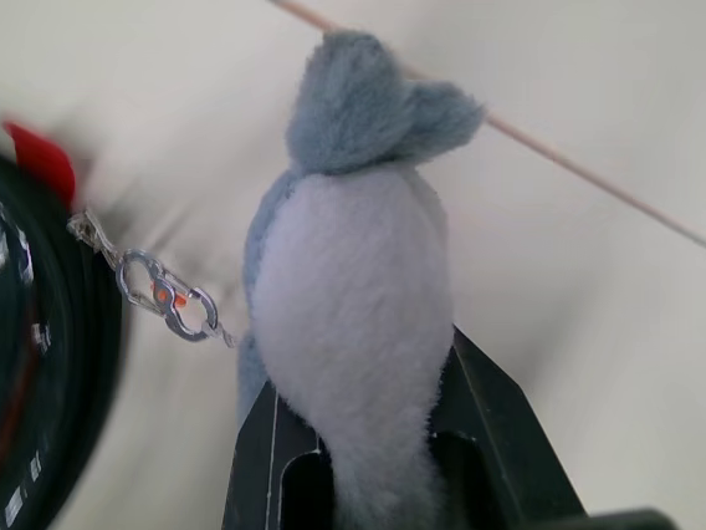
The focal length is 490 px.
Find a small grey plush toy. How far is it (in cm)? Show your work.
Location: (346, 266)
Edges: (333, 472), (378, 42)
Span in the image = √((378 − 333)² + (472 − 42)²) = 432 px
Physical span ≈ 6.2 cm
Distance = focal length × physical span ÷ span in the image = 490 × 6.2 ÷ 432 = 7.0 cm
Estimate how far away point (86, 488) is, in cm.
13.5
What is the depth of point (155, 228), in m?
0.156
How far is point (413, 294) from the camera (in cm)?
6.5
